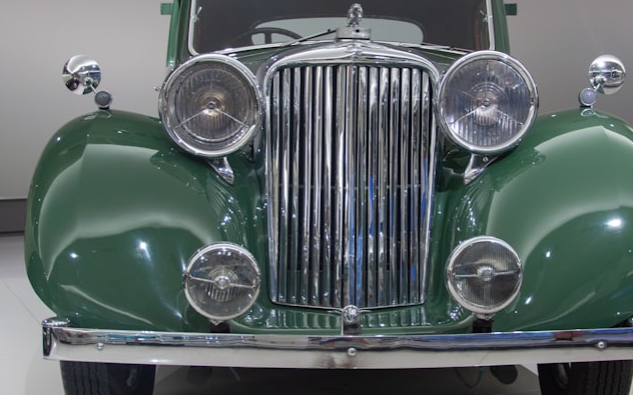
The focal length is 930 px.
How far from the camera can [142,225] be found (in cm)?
257

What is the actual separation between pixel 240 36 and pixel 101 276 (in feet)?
5.05

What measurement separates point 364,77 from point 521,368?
1571 millimetres

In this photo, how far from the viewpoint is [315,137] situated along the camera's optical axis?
2.78 m

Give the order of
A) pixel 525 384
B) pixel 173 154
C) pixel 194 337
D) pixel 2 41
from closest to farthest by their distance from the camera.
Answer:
pixel 194 337 → pixel 173 154 → pixel 525 384 → pixel 2 41

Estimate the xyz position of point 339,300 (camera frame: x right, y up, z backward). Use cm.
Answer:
(7, -30, -272)

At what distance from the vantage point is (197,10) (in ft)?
12.4

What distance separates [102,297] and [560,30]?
740cm

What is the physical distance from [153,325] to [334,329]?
1.57 ft

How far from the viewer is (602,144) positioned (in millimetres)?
2796

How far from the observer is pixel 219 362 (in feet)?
7.84

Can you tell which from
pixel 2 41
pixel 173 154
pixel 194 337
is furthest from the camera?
pixel 2 41

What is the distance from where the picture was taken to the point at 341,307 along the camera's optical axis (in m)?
2.71

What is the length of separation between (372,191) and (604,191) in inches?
26.5

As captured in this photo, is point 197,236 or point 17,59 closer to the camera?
point 197,236

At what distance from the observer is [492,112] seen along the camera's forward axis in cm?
281

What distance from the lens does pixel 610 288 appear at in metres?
2.51

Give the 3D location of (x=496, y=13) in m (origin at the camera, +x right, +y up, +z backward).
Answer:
(0.74, 0.76, -3.83)

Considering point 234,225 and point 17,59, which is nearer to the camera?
point 234,225

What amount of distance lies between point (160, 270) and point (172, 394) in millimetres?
1076

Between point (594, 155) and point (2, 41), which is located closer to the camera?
point (594, 155)

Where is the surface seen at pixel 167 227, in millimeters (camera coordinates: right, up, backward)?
(-407, -83, -2574)

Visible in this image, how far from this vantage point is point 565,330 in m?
2.45
